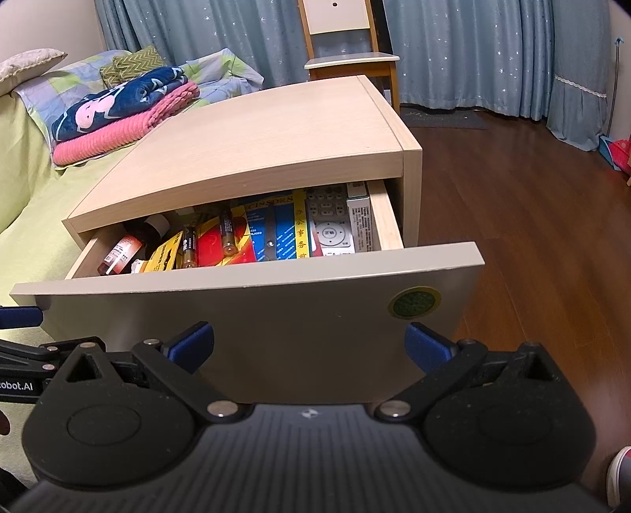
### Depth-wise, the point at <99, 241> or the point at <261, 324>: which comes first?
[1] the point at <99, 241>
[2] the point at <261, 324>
2

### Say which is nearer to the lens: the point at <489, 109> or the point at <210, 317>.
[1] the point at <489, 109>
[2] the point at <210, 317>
2

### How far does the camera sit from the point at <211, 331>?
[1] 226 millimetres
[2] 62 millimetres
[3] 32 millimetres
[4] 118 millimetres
4

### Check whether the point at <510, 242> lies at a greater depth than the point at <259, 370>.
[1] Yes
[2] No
1

